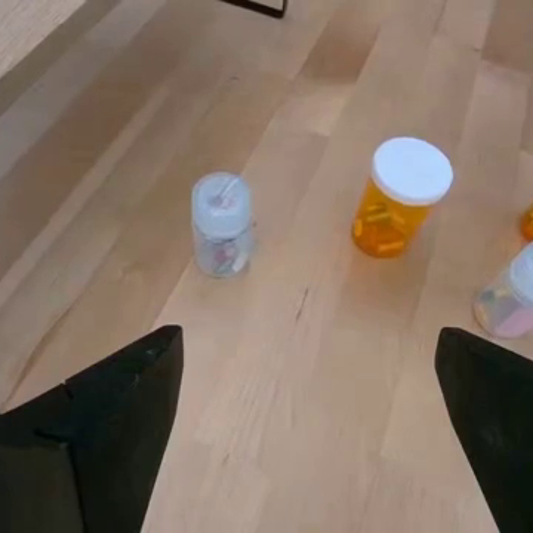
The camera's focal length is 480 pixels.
Gripper tips nearest to the white bottle at (219, 193) or the cap at (410, 163)? Answer in a sentence.
When the white bottle at (219, 193) and the cap at (410, 163) are compared by distance to the fingertips, the closer is the white bottle.

